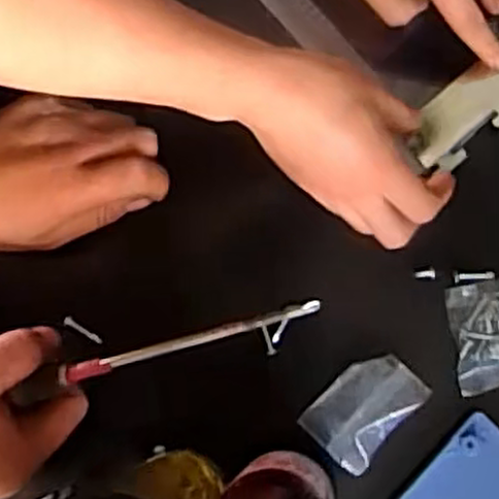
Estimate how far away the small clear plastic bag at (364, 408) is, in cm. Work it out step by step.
Opposite edges: (324, 450), (408, 367)
Actual size ≈ 6.8 cm
Size in pixels = √((408 − 324)² + (450 − 367)²) = 118 px
Focal length ≈ 740 px
Depth = focal length × actual size ÷ size in pixels = 740 × 6.8 ÷ 118 = 42.6 cm
